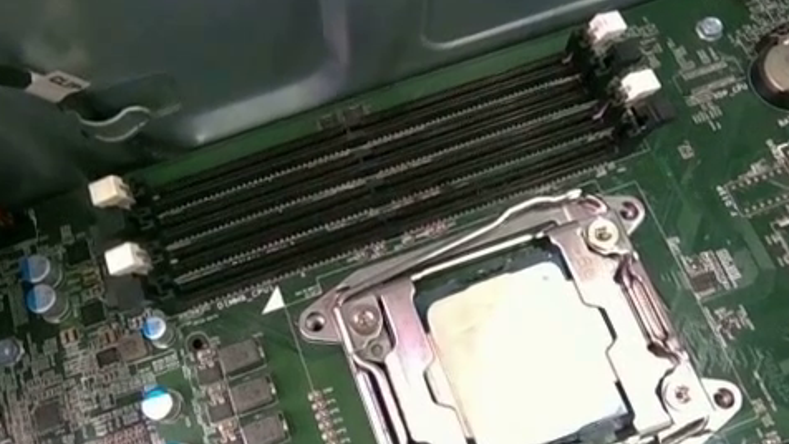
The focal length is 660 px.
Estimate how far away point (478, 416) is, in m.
0.165
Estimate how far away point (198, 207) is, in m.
0.188
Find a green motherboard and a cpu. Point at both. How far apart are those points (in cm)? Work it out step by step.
Green motherboard: pixel (763, 206), depth ~ 18.8 cm
Cpu: pixel (522, 355), depth ~ 16.8 cm
Difference in the image plane ~ 8.4 cm
Depth difference = 18.8 - 16.8 = 2.0 cm
Total distance = sqrt(difference in the image plane**2 + depth difference**2) = sqrt(8.4**2 + 2.0**2) = 8.6 cm
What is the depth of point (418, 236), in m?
0.186
